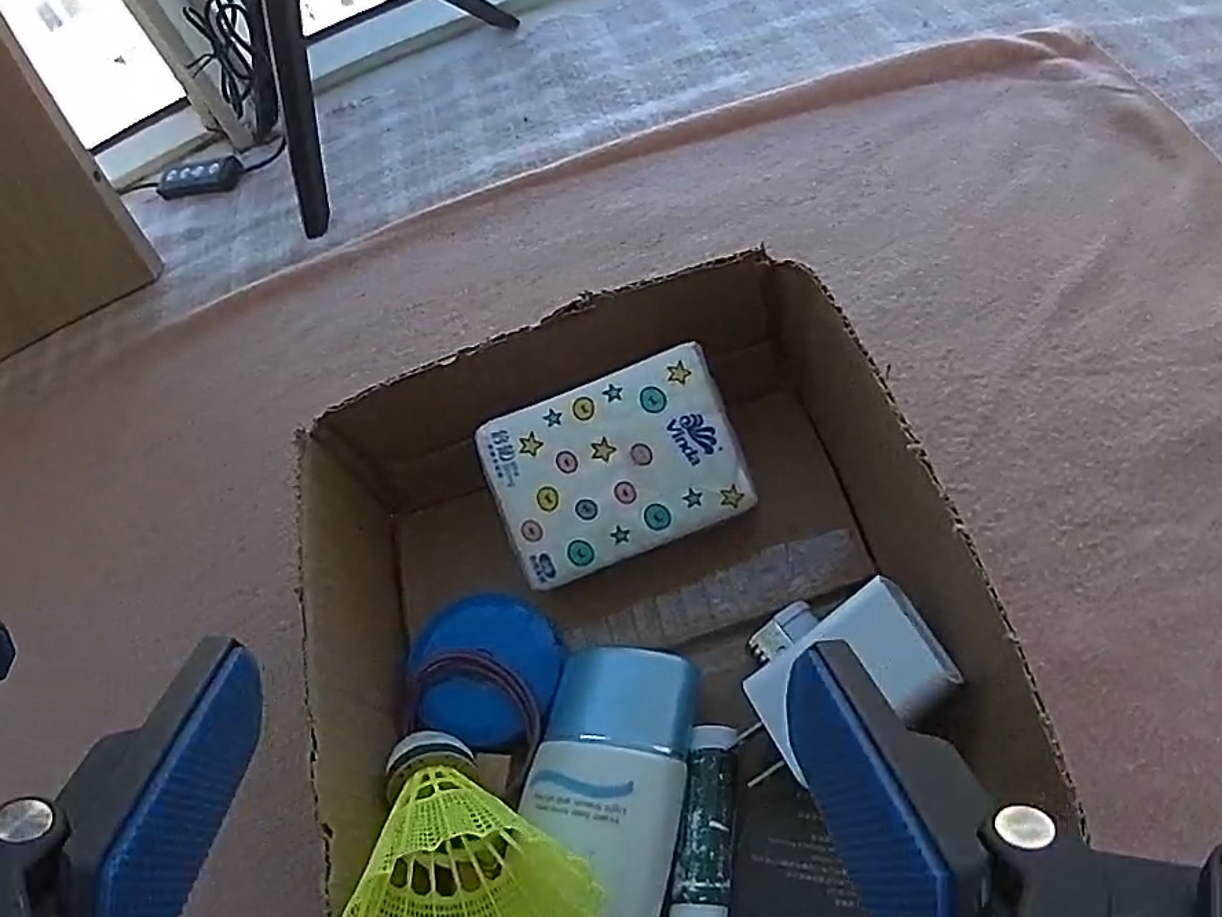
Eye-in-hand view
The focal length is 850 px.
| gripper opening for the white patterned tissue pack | 7.3cm |
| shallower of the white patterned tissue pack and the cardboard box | the white patterned tissue pack |
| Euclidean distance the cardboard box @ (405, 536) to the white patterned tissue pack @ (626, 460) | 9.7cm |
